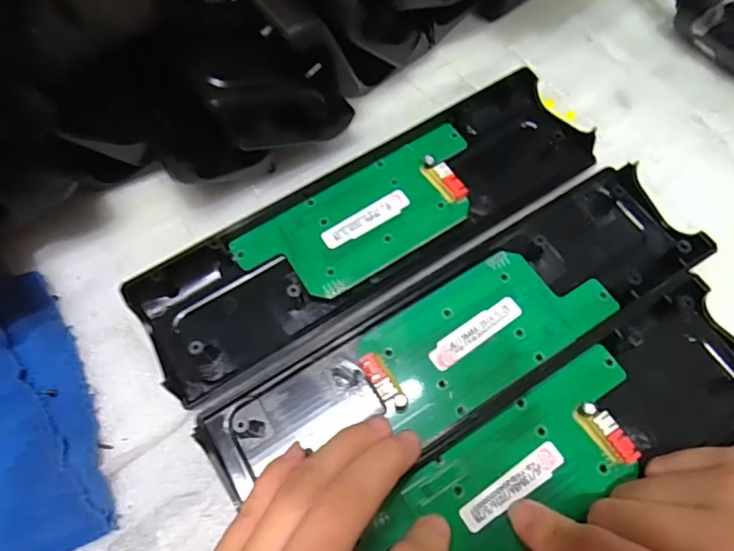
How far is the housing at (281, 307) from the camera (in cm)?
26.5
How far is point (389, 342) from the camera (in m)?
0.226
